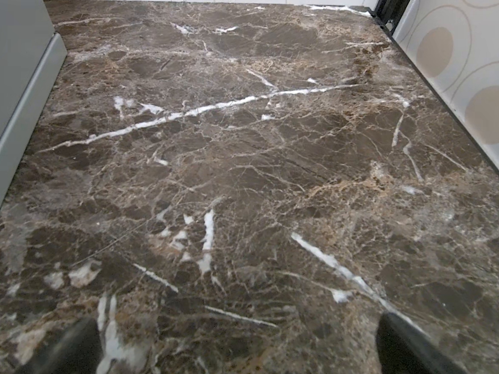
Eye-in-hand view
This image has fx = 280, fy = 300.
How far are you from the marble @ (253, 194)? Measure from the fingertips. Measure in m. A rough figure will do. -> About 0.11m.
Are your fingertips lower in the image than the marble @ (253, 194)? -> Yes.
